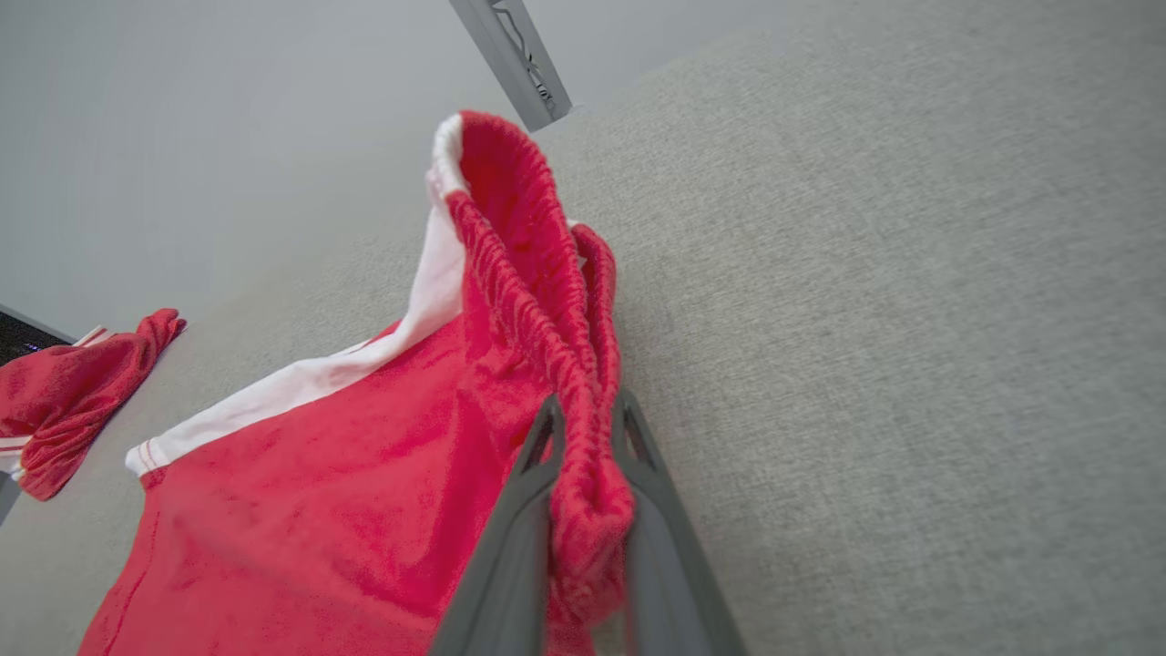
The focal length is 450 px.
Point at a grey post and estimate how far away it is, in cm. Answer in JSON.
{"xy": [509, 56], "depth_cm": 52.1}
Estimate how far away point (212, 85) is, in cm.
51.0
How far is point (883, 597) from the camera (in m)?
0.099
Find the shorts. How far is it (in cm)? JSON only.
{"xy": [345, 493], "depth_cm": 16.6}
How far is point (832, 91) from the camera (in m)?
0.194
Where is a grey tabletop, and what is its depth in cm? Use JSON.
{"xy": [912, 317], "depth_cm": 12.7}
